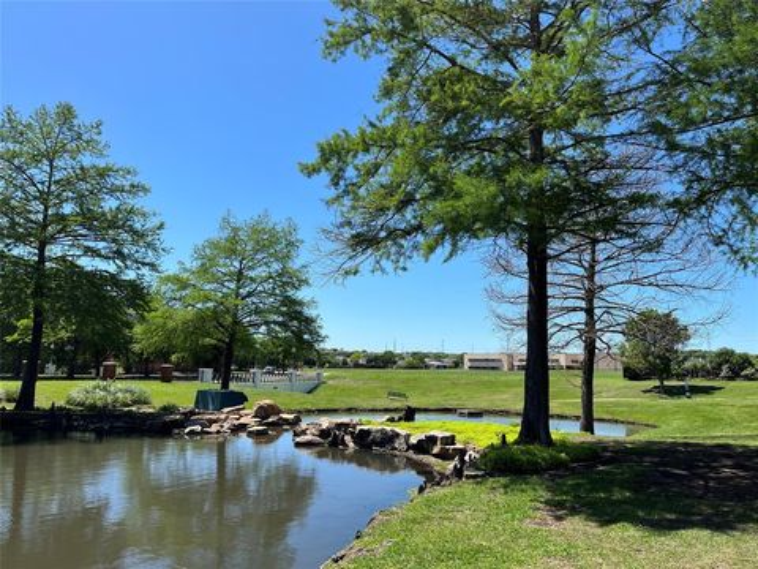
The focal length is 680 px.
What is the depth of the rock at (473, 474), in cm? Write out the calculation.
Opposite edges: (464, 474), (487, 476)
Real size ≈ 39.3 cm
Size in pixels = √((487 - 464)² + (476 - 474)²) = 23 px
Depth = focal length × real size / size in pixels = 680 × 39.3 / 23 = 1161.9 cm
